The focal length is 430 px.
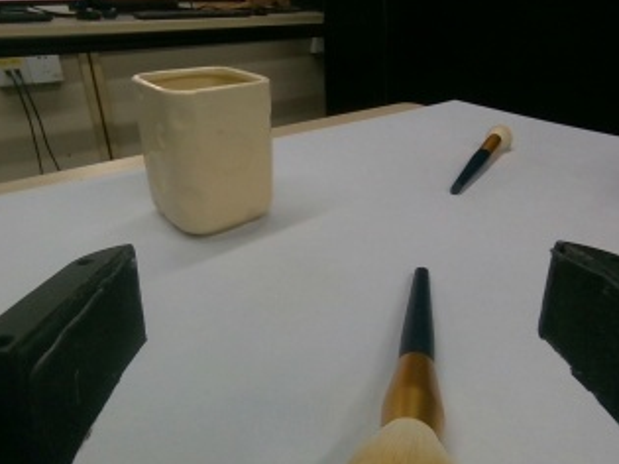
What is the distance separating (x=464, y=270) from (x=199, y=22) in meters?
1.172

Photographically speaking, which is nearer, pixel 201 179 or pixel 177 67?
pixel 201 179

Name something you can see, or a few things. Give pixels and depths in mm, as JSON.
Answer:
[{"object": "cup", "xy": [207, 146], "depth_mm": 285}]

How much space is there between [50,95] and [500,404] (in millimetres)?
1449

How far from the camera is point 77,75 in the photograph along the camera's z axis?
1.284m

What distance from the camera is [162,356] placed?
0.713 feet

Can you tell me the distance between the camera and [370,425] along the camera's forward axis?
18.6 centimetres

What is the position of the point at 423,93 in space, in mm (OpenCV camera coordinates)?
(381, -465, 1437)

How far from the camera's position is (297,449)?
176mm

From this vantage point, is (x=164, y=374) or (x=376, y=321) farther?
(x=376, y=321)

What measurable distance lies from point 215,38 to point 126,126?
50.3 centimetres

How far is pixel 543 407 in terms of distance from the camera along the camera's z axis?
19.7cm

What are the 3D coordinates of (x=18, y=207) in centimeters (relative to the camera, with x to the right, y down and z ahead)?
(-25.1, -2.1, 35.9)

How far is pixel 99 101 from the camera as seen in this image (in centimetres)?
135.2

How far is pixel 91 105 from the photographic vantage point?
1343 millimetres

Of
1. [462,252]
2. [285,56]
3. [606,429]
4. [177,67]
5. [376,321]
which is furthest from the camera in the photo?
[285,56]

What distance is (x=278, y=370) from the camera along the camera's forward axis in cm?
21.2

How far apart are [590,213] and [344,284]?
244mm
